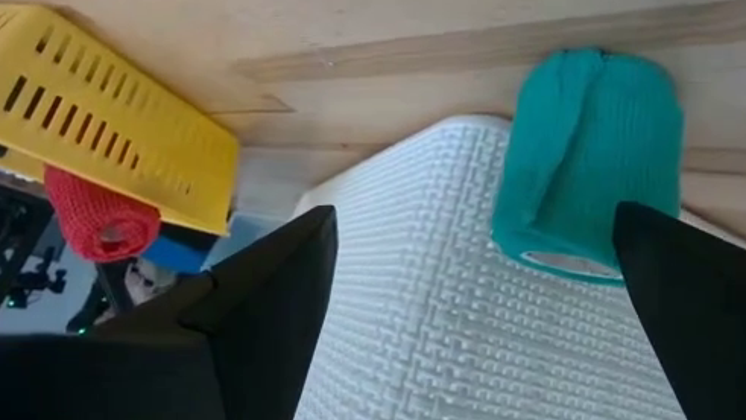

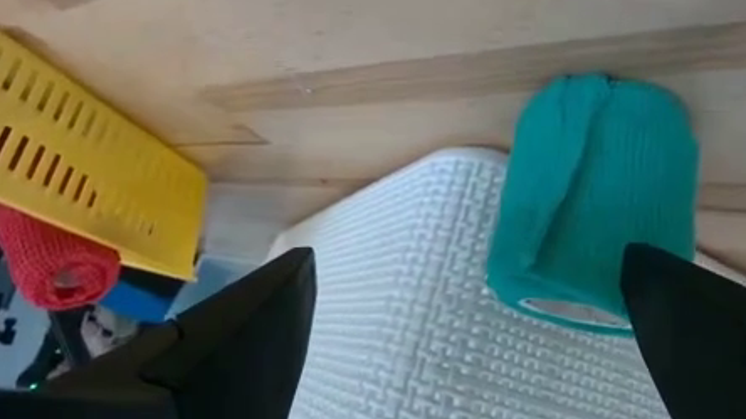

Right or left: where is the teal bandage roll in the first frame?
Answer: right
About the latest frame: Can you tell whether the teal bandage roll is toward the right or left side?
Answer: right
